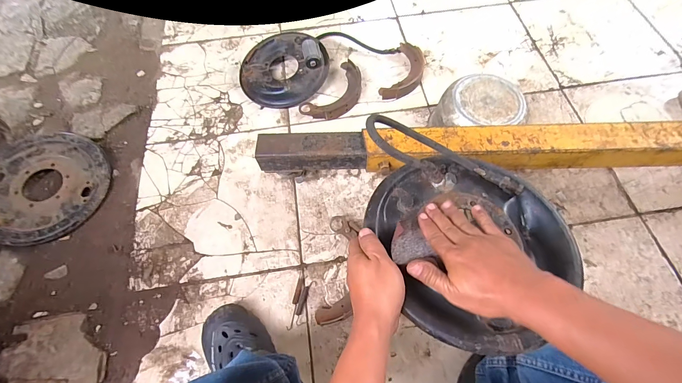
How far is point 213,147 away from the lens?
86.4 cm

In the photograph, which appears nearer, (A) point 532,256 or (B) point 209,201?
(A) point 532,256

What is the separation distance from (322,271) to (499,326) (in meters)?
0.412

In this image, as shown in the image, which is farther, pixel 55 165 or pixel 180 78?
pixel 180 78

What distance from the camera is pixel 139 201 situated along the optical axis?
2.605 feet

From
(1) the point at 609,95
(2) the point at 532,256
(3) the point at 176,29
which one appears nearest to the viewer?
(2) the point at 532,256

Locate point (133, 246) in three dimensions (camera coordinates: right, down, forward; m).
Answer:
(-0.491, 0.129, 0.745)

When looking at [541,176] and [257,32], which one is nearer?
[541,176]

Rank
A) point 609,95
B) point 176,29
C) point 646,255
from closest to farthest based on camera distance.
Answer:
point 646,255
point 609,95
point 176,29

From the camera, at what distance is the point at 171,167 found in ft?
2.756

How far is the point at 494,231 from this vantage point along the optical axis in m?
0.379

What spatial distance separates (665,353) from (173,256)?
806mm

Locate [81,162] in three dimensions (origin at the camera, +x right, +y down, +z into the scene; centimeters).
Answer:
(-66.8, -7.5, 81.1)

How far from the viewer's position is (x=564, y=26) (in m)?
1.015

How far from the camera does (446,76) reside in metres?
0.947

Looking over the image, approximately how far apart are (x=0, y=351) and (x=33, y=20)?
106.4cm

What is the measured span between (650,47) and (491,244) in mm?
1125

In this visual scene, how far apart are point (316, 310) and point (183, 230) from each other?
14.79 inches

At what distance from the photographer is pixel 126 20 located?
1.076m

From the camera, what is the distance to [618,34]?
99.3 cm

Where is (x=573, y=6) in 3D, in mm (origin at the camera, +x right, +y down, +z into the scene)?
(773, -616, 1049)

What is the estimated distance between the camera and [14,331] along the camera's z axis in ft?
2.133

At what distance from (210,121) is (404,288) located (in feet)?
2.535
